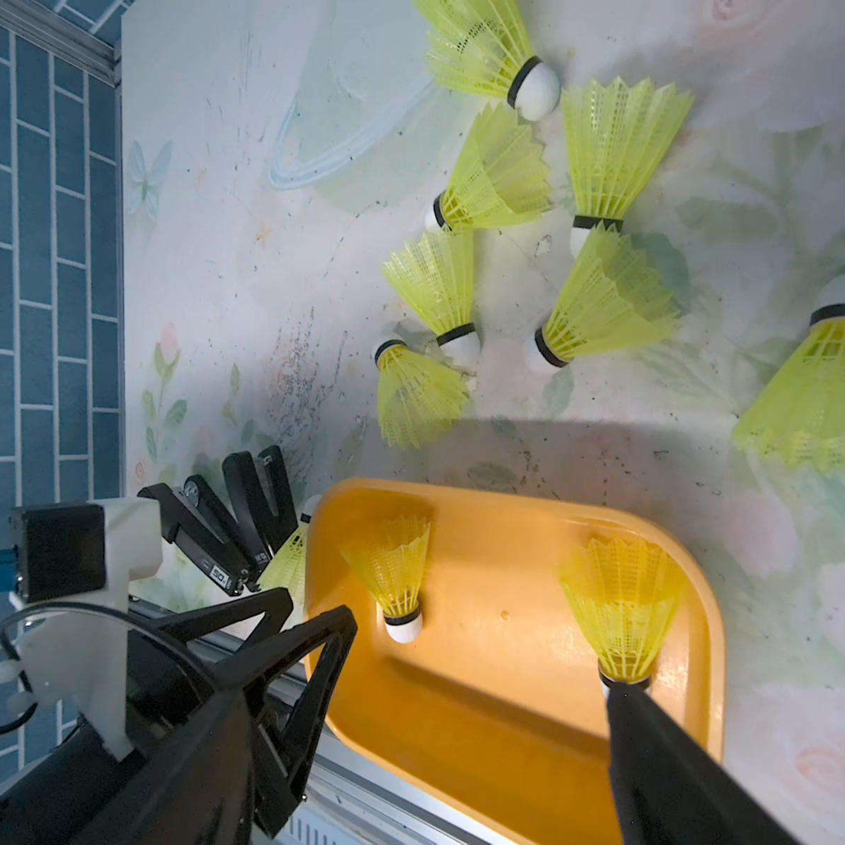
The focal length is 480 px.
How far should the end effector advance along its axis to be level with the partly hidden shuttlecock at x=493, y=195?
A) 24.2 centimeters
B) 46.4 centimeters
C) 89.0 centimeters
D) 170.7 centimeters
A)
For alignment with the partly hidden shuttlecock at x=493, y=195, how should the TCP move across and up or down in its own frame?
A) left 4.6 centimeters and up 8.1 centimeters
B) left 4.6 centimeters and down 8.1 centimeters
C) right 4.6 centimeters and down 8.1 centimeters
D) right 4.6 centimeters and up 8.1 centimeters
D)
